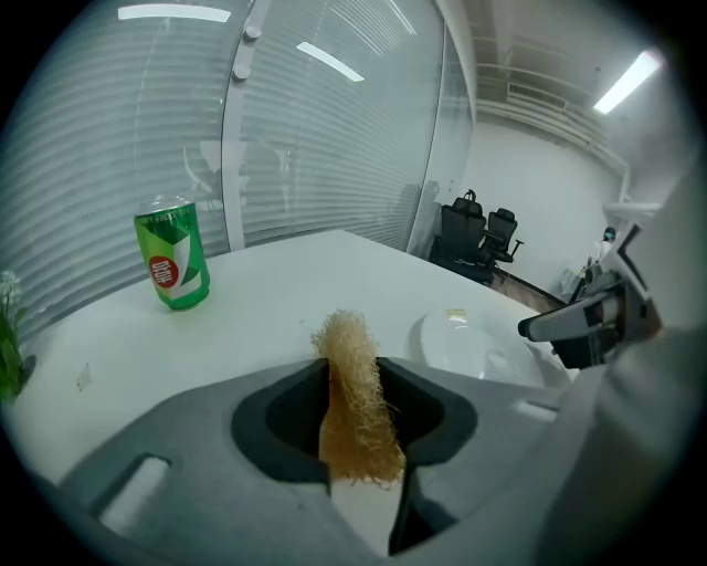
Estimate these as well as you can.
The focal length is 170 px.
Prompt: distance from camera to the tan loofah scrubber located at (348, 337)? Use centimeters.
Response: about 9.1 centimeters

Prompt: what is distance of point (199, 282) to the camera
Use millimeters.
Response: about 142 millimeters

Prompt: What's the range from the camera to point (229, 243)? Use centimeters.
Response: about 29.8 centimeters

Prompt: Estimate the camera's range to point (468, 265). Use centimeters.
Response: about 133.6 centimeters

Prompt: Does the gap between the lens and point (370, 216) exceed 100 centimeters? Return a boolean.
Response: false

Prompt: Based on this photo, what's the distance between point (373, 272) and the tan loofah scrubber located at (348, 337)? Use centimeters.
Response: about 20.8 centimeters

